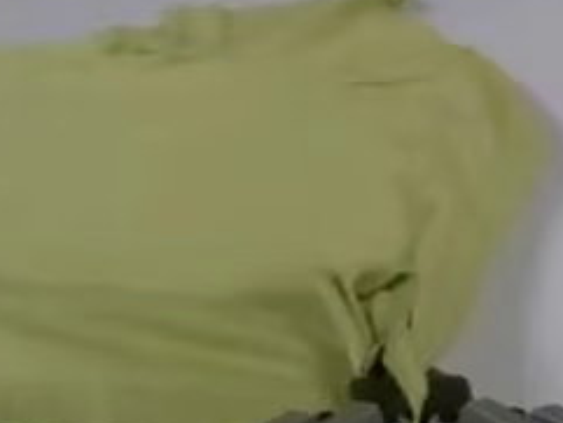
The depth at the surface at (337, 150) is 35 centimeters.
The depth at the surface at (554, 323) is 25 centimeters.
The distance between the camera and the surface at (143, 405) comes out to 27 centimeters.
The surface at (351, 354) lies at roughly 27 centimeters from the camera.
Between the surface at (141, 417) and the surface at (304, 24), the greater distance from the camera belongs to the surface at (304, 24).
